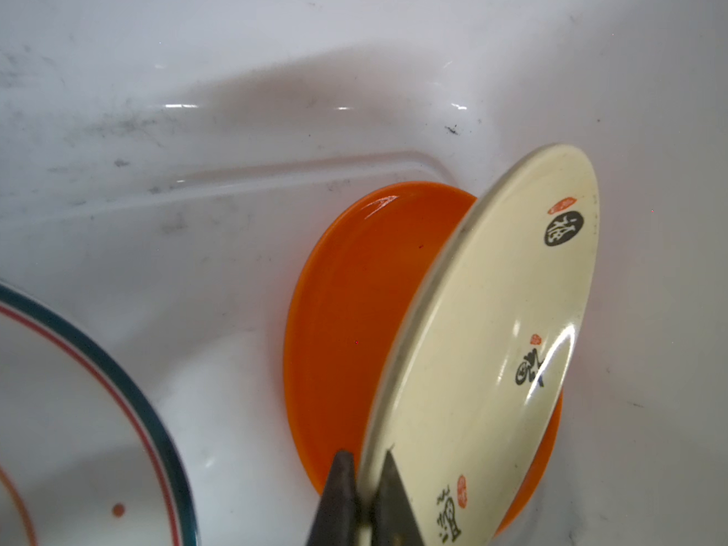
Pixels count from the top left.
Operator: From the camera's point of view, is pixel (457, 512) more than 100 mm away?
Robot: Yep
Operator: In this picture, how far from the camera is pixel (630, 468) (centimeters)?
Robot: 19.4 cm
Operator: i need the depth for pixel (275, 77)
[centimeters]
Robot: 14.8 cm
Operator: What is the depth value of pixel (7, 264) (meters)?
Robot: 0.115 m
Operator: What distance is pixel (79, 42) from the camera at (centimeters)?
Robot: 10.9 cm
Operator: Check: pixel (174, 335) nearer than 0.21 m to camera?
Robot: Yep
